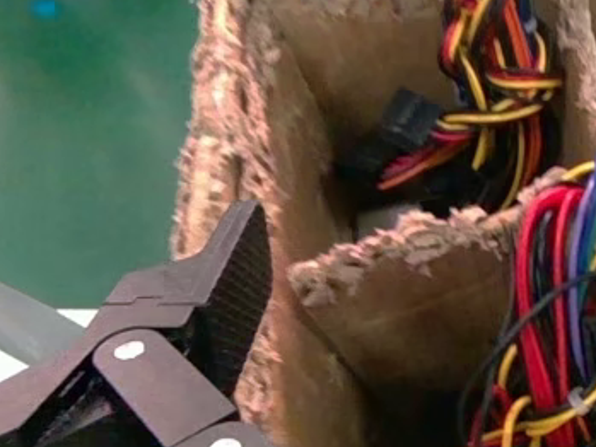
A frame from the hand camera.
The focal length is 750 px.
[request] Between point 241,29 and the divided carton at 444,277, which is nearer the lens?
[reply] the divided carton at 444,277
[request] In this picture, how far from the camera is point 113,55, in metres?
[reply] ~1.789 m
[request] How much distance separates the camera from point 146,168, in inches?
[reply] ~61.7 in
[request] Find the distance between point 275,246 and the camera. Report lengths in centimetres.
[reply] ~21.4 cm
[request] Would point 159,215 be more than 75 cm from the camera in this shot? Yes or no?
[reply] yes
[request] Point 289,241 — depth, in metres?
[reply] ~0.223 m
